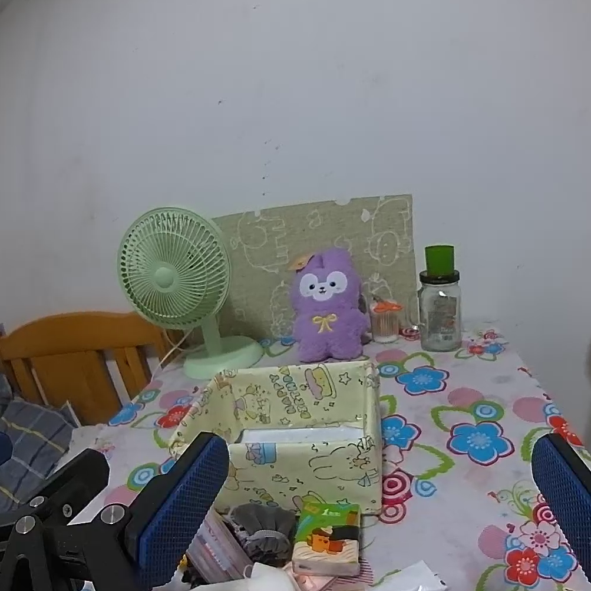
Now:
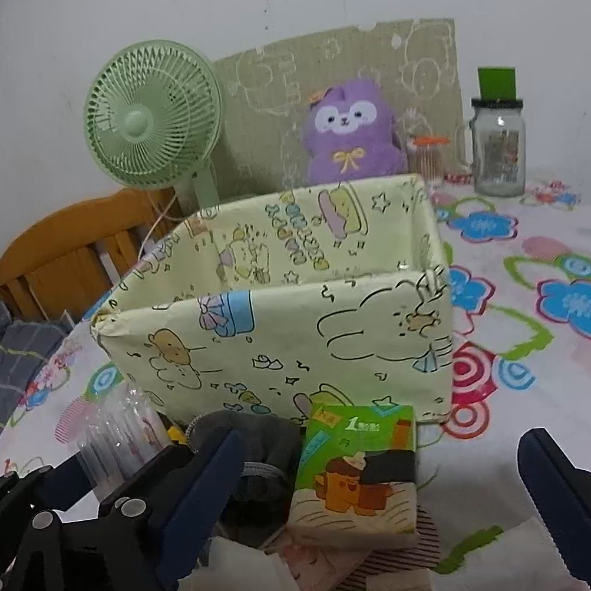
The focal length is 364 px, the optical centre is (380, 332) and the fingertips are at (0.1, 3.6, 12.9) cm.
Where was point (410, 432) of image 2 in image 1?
[356, 517]
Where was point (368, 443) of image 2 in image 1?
[334, 521]
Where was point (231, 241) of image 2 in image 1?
[245, 394]
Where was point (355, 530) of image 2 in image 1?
[327, 561]
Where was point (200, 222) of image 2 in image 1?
[224, 379]
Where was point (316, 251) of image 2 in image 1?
[302, 406]
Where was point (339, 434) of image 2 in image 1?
[318, 517]
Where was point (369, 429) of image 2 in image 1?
[334, 515]
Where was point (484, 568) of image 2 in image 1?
[393, 584]
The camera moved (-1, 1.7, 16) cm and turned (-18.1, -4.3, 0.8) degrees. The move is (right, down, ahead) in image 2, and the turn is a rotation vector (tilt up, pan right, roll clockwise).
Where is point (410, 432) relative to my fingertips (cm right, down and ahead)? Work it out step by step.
Match in image 1: (356, 517)
Lens distortion: too large to triangulate
Depth by eye ≈ 16.7 cm
Right of the camera ≈ 1.4 cm
Down from the camera ≈ 4.8 cm
Offset = (right, down, depth) − fingertips = (1.4, 4.8, 16.7) − (0.1, 3.6, 12.9) = (1.3, 1.2, 3.8) cm
Would closing now pinch that exact spot? no
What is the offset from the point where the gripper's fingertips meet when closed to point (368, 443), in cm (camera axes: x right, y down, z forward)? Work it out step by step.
Match in image 1: (334, 521)
Lens distortion: too large to triangulate
Depth by eye ≈ 16.0 cm
Right of the camera = (x − centre x) × depth ÷ focal length = (368 − 380) × 16.0 ÷ 364 = -0.5 cm
Down from the camera = (y − centre y) × depth ÷ focal length = (443 − 332) × 16.0 ÷ 364 = 4.9 cm
Offset = (right, down, depth) − fingertips = (-0.5, 4.9, 16.0) − (0.1, 3.6, 12.9) = (-0.6, 1.3, 3.1) cm
Would closing now pinch that exact spot? no
